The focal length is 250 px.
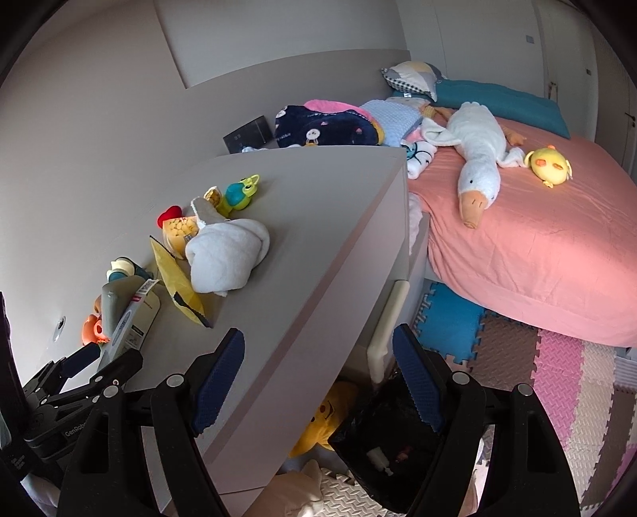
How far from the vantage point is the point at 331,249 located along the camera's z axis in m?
0.218

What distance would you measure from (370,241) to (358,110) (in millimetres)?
511

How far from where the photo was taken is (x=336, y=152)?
362mm

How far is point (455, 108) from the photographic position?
1205mm

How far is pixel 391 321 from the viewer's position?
1.620ft

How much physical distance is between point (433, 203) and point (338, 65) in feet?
2.743

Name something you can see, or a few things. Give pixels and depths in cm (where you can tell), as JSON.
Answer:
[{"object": "black-lined bin", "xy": [398, 438], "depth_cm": 60.4}, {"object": "pink bed", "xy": [538, 247]}, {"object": "goose plush", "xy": [478, 159], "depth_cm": 59.0}]

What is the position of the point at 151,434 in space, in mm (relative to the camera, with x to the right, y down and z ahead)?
(-140, 140, 132)

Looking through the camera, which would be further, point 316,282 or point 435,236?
point 435,236

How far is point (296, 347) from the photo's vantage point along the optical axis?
185 mm

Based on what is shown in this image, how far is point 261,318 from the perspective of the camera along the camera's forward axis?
187 millimetres

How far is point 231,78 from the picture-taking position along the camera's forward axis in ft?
1.664

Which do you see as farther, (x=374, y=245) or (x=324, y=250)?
(x=374, y=245)

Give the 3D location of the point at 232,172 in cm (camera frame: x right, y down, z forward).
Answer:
(-16.7, -18.5, 43.0)

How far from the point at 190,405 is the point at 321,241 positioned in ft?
0.608

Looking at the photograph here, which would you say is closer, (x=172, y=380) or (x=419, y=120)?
(x=172, y=380)

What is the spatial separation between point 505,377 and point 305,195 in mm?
915

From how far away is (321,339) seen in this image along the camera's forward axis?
0.726 ft
